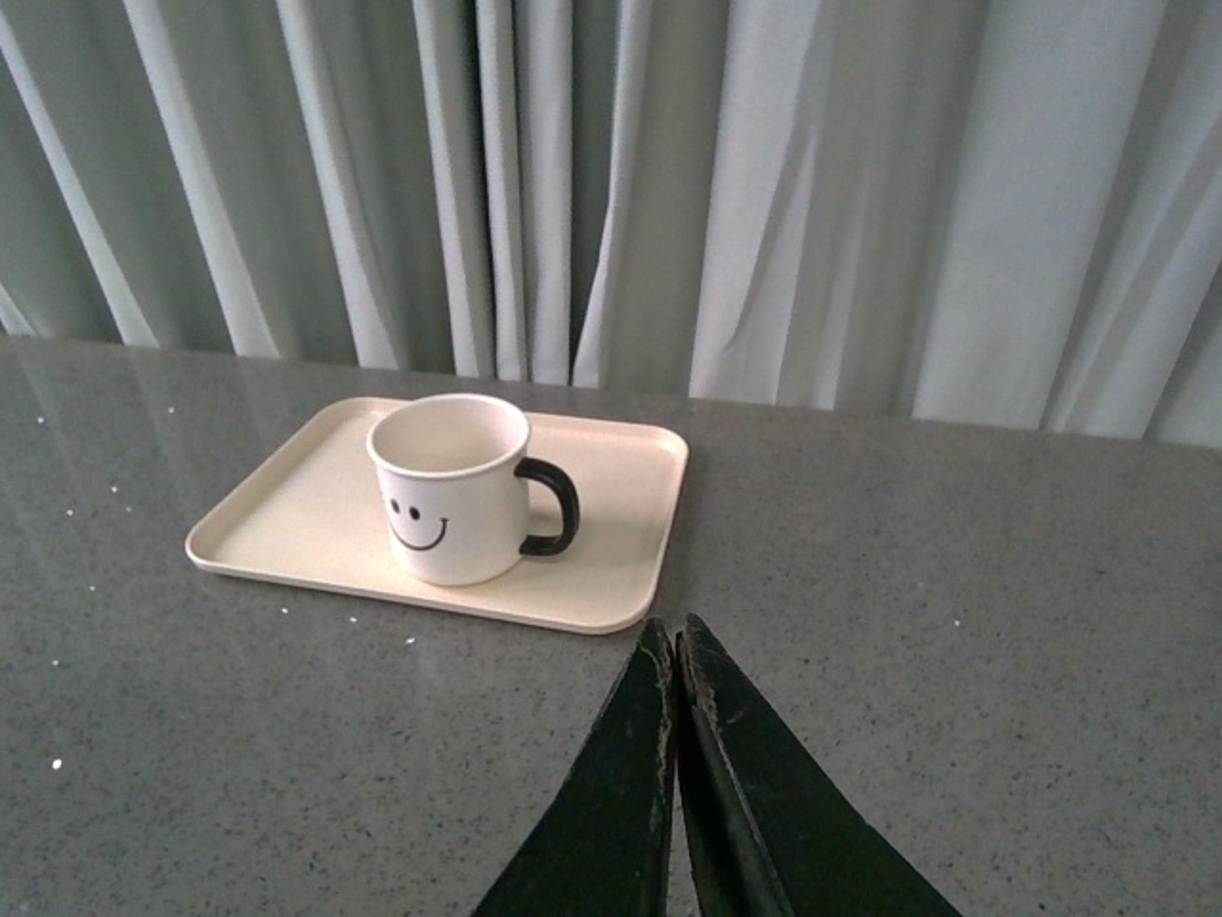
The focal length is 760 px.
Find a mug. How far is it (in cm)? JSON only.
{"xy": [447, 453], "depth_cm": 49.6}
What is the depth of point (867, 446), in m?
0.610
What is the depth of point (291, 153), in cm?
66.3
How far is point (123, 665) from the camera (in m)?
0.414
